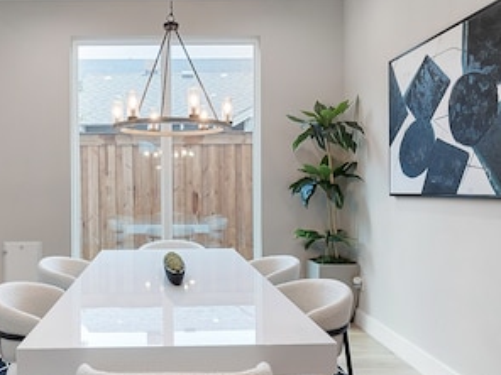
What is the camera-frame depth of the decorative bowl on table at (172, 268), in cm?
229.5
